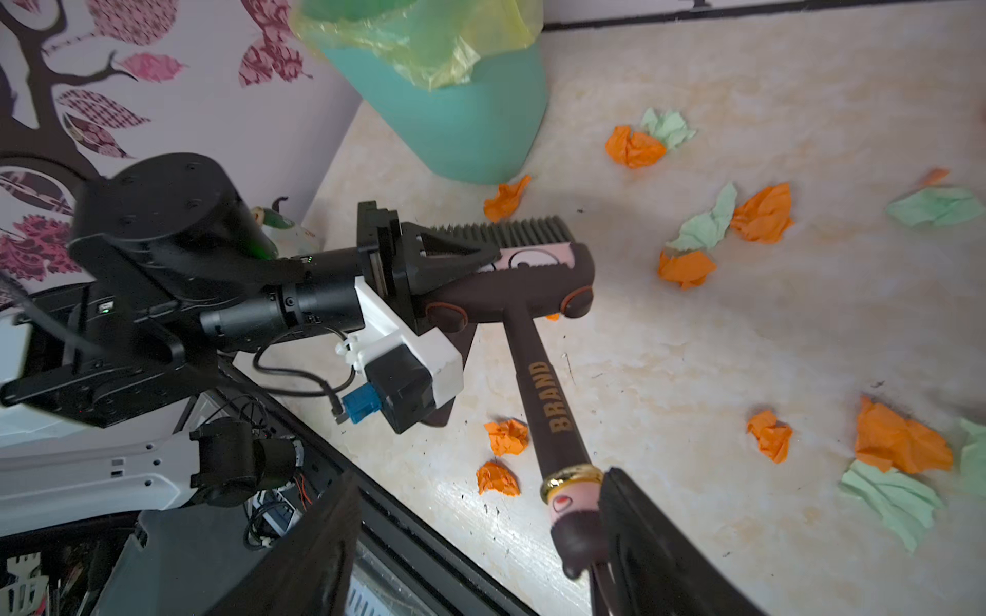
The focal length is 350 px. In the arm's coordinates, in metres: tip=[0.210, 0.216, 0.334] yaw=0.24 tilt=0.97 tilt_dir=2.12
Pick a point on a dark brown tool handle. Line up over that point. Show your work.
Dark brown tool handle: at (580, 544)
Going straight down, the gripper lands at: (539, 480)
Error right in the picture ≈ 0.016 m
Error up in the picture ≈ -0.020 m
Picture right, in the arm's axes = (cos(yaw), sin(yaw)) = (cos(0.24), sin(0.24)) = (0.971, 0.238)
Picture up, in the arm's axes = (-sin(yaw), cos(yaw)) = (-0.238, 0.971)
Move = error right × picture right + error up × picture up = 0.016 × (0.971, 0.238) + (-0.020) × (-0.238, 0.971) = (0.020, -0.016) m
New position = tip + move = (0.210, 0.216) + (0.020, -0.016) = (0.230, 0.200) m
Length of the move = √(0.020² + (-0.016)²) = 0.026 m
Lined up to begin with (within 0.02 m)? 0.026 ≥ 0.02, so no
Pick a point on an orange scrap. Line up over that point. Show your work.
Orange scrap: at (494, 478)
Going straight down, the gripper lands at: (539, 480)
Error right in the picture ≈ -0.113 m
Error up in the picture ≈ -0.005 m
Picture right, in the arm's axes = (cos(yaw), sin(yaw)) = (cos(0.24), sin(0.24)) = (0.971, 0.238)
Picture up, in the arm's axes = (-sin(yaw), cos(yaw)) = (-0.238, 0.971)
Move = error right × picture right + error up × picture up = -0.113 × (0.971, 0.238) + (-0.005) × (-0.238, 0.971) = (-0.109, -0.032) m
New position = tip + move = (0.210, 0.216) + (-0.109, -0.032) = (0.101, 0.184) m
Length of the move = √((-0.109)² + (-0.032)²) = 0.114 m
Lined up to begin with (within 0.02 m)? 0.114 ≥ 0.02, so no
